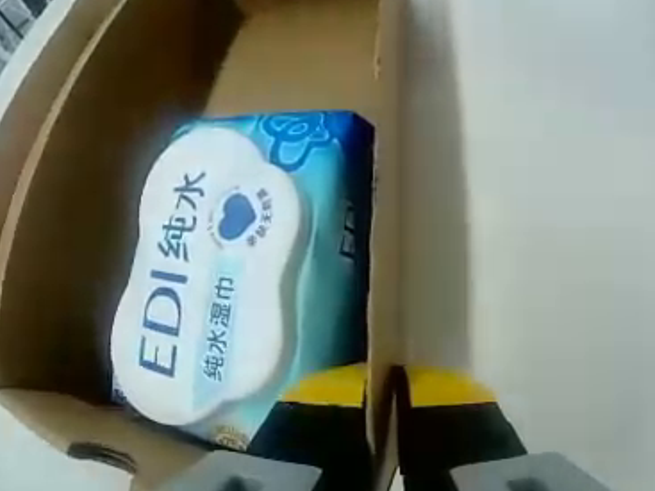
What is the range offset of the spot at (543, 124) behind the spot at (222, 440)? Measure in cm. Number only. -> 4.9
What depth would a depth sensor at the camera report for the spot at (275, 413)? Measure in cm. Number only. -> 8.2
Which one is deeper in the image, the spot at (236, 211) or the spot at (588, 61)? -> spot at (588, 61)
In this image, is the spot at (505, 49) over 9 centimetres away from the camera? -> yes
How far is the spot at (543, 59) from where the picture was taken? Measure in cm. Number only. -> 17.2
